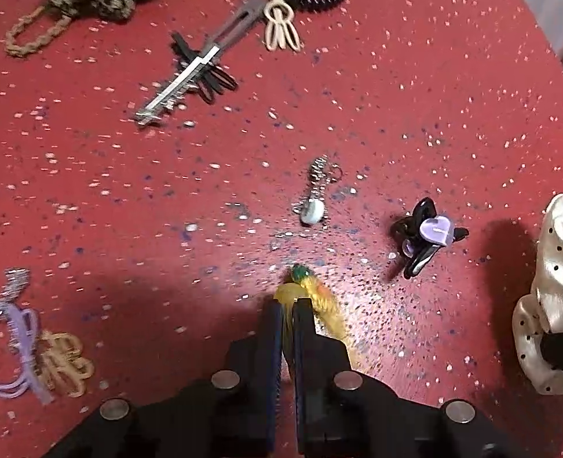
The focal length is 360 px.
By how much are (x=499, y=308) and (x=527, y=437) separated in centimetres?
8.9

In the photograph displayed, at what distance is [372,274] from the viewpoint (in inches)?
6.64

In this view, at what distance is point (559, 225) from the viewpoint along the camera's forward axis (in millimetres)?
135

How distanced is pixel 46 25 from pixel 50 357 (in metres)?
0.226

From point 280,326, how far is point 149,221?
9.0 cm

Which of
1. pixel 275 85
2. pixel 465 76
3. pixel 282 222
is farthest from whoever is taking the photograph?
pixel 465 76

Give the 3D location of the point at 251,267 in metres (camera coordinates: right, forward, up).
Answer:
(-0.014, 0.162, -0.018)

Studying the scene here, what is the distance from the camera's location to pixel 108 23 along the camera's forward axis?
0.637ft

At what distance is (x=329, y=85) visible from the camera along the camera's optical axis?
0.198 metres

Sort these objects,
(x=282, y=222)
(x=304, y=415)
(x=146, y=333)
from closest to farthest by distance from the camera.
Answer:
(x=304, y=415) → (x=146, y=333) → (x=282, y=222)

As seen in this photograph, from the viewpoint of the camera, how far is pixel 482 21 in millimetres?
252

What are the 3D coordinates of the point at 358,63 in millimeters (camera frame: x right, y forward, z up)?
(49, 207, 105)

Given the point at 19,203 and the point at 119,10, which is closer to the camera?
the point at 19,203

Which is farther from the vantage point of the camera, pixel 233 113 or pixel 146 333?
pixel 233 113

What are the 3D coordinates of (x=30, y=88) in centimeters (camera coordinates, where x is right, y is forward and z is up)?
(-16.1, 17.4, 8.8)

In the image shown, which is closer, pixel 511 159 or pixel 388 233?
pixel 388 233

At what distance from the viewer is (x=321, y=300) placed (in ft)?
0.486

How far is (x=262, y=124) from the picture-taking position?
18.4 cm

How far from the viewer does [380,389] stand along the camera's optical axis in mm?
75

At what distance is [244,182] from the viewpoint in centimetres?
17.3

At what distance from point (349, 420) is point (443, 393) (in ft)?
0.381

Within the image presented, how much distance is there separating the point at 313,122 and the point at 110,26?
0.508ft

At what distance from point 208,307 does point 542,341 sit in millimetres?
167
